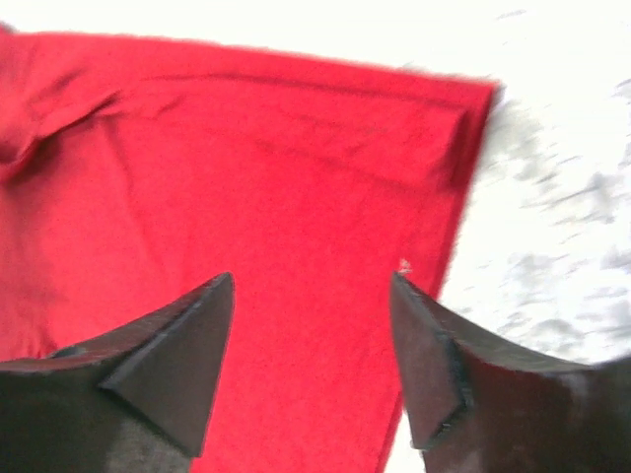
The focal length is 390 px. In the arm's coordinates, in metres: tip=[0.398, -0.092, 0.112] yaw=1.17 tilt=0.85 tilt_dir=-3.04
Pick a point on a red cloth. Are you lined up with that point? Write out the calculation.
Red cloth: pixel (165, 165)
Where the gripper would land if it went straight down: (394, 242)
Offset right in the picture ≈ -0.196 m
Offset up in the picture ≈ 0.047 m
Picture right, in the arm's axes = (cos(yaw), sin(yaw)) = (cos(1.17), sin(1.17)) = (0.390, 0.921)
Picture up, in the arm's axes = (-sin(yaw), cos(yaw)) = (-0.921, 0.390)
Move = offset right * picture right + offset up * picture up = -0.196 * (0.390, 0.921) + 0.047 * (-0.921, 0.390) = (-0.120, -0.162) m
Goal = tip + move = (0.398, -0.092) + (-0.120, -0.162) = (0.278, -0.254) m
Distance to move = sqrt((-0.120)^2 + (-0.162)^2) = 0.202 m
Lined up (within 0.02 m)? 0.202 >= 0.02, so no
